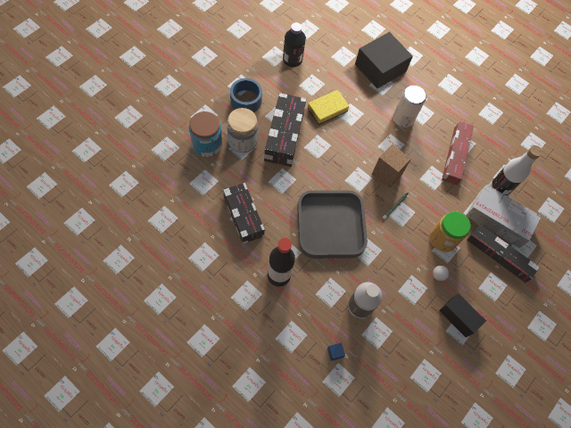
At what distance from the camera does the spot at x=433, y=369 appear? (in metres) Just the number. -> 1.33
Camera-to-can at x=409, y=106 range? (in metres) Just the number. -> 1.51
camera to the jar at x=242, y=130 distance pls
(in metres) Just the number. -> 1.44
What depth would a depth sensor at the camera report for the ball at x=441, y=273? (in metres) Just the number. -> 1.40
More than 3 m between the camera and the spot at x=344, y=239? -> nope
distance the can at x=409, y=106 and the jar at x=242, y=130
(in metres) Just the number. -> 0.47
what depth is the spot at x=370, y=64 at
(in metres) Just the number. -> 1.62
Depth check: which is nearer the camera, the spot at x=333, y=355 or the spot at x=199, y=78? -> spot at x=333, y=355
